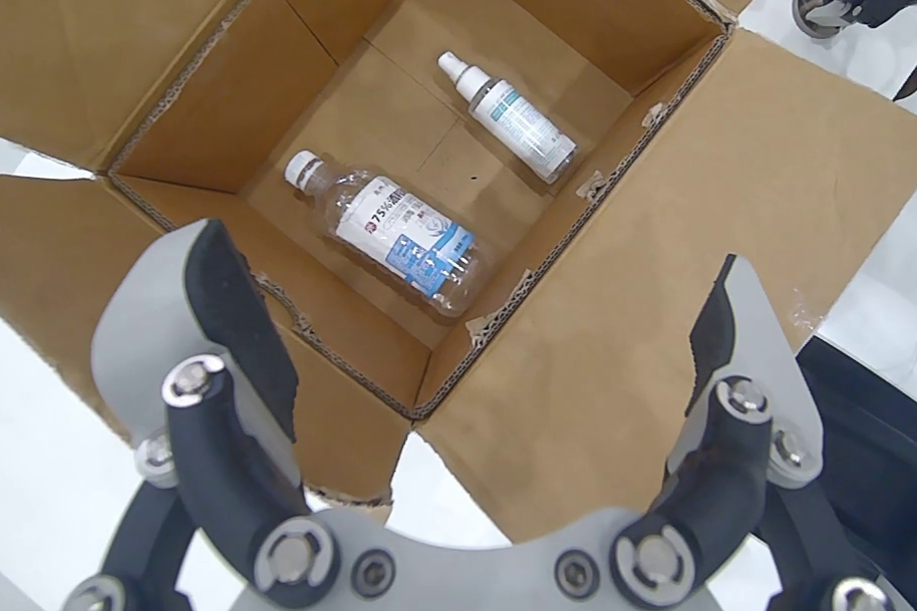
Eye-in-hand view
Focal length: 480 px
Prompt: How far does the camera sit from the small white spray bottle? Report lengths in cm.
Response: About 38.8 cm.

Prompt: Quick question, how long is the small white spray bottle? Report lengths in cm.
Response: About 14.1 cm.

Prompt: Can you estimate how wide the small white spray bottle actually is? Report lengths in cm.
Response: About 4.0 cm.

